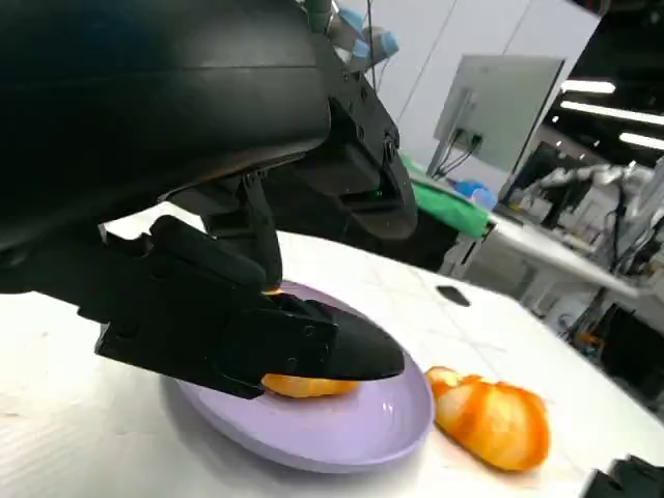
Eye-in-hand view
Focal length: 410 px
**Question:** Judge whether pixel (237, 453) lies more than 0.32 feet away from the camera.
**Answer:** yes

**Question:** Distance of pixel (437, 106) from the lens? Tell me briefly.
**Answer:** Pixel (437, 106) has a depth from the camera of 6.9 feet.

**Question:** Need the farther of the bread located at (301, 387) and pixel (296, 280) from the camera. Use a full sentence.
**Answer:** Between the bread located at (301, 387) and pixel (296, 280), the object deeper in the scene is pixel (296, 280).

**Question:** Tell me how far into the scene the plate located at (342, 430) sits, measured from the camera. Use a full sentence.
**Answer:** From the viewpoint of this photo, the plate located at (342, 430) is 0.9 feet away.

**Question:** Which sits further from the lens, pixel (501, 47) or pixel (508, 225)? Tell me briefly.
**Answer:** For pixel (508, 225) versus pixel (501, 47), the deeper object is pixel (501, 47).

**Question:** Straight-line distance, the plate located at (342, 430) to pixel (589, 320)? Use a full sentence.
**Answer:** Measured in 3D, the distance from the plate located at (342, 430) to pixel (589, 320) is 6.8 feet.

